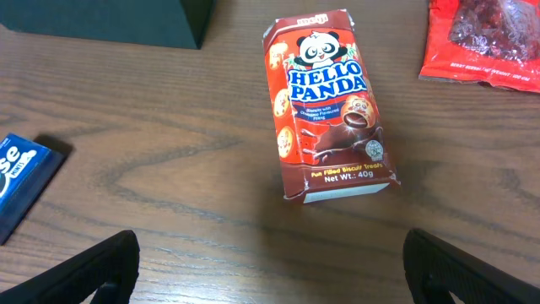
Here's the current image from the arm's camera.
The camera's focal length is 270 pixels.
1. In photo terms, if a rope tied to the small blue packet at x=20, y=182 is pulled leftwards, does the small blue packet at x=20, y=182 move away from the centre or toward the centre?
Away from the centre.
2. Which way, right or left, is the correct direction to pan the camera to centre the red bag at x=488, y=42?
Right.
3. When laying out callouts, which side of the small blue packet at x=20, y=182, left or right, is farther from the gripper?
Left.
